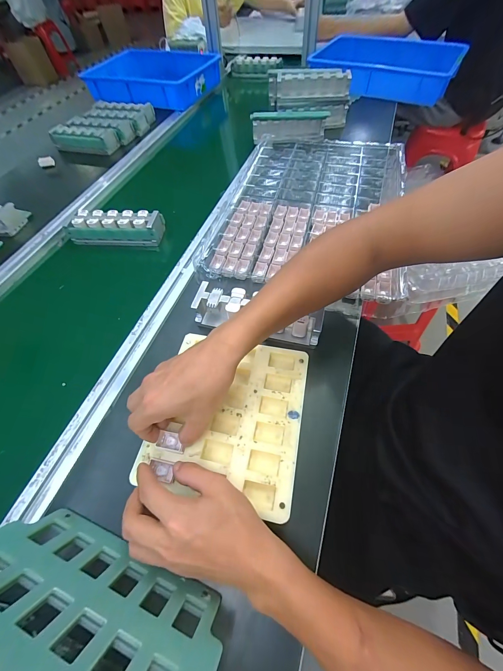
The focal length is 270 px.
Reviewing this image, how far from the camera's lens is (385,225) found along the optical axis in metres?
0.280

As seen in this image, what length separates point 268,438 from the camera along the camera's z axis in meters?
0.322

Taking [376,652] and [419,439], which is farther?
[419,439]

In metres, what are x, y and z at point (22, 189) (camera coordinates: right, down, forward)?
(-0.664, -0.423, 0.776)

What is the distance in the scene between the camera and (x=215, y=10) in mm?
978

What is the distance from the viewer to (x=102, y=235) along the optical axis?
0.553 meters

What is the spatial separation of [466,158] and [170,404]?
5.974 ft

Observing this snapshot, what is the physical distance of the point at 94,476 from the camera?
1.066 feet

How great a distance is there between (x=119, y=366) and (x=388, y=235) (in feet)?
1.265

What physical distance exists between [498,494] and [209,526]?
0.779ft

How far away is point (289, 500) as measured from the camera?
27.9 centimetres

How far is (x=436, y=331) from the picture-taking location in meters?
1.266

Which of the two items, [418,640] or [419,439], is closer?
[418,640]

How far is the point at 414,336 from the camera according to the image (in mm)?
1071

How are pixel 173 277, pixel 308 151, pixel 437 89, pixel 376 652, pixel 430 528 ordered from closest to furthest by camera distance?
pixel 376 652 → pixel 430 528 → pixel 173 277 → pixel 308 151 → pixel 437 89

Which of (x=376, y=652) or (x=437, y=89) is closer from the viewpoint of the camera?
(x=376, y=652)

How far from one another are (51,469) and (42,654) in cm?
19.1

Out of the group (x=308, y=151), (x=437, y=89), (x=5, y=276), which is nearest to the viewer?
(x=5, y=276)

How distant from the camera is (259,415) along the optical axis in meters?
0.326

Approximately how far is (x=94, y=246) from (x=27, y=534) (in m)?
0.511

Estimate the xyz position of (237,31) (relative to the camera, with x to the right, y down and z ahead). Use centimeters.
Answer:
(-6.8, -145.5, 128.1)

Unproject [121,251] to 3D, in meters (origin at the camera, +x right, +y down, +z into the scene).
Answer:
(-0.281, -0.181, 0.579)

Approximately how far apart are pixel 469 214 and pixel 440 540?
0.337 meters
